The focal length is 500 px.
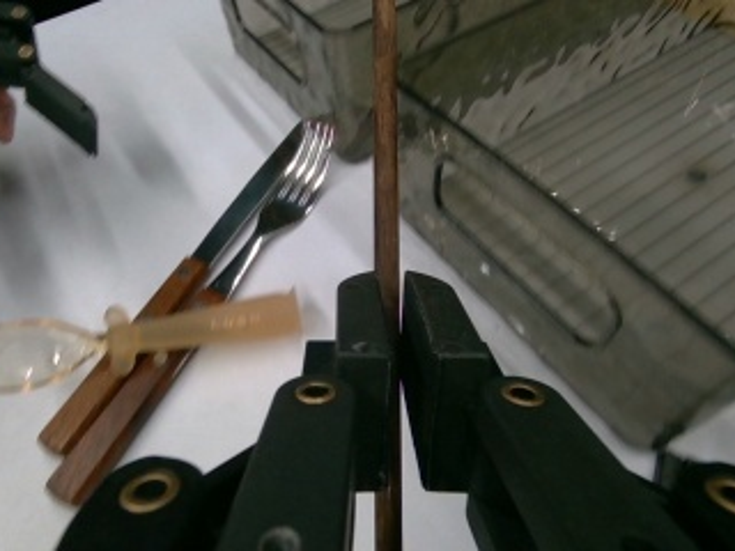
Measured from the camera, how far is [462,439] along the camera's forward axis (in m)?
0.08

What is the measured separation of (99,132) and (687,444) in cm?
34.2

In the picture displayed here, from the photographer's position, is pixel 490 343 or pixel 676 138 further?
pixel 676 138

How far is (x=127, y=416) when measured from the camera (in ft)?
0.62

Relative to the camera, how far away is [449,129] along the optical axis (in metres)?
0.17

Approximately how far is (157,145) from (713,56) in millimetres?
331

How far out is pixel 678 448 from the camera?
18.1cm

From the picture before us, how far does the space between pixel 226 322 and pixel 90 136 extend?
4.43 inches

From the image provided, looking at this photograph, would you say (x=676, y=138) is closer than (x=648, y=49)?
Yes

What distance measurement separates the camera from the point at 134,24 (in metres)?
0.37

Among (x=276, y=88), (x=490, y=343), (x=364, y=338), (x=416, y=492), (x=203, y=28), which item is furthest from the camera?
(x=203, y=28)

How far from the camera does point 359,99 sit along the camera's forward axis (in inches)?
9.31

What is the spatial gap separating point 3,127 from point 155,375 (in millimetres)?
139

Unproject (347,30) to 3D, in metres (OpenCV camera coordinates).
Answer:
(-0.008, -0.102, 0.207)

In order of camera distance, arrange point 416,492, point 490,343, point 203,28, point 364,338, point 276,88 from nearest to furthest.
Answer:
1. point 364,338
2. point 416,492
3. point 490,343
4. point 276,88
5. point 203,28

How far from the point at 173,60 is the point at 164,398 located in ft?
0.82

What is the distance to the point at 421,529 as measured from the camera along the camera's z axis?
6.66 inches

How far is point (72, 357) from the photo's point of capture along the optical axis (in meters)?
0.19

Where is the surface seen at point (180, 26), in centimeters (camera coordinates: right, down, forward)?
(-14.1, -18.8, 36.7)

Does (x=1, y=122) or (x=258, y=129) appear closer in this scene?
(x=1, y=122)

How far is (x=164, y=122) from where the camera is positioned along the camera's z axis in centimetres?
30.4

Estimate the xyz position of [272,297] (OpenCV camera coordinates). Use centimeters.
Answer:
(-4.0, 0.9, 20.5)

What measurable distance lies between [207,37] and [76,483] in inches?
12.06
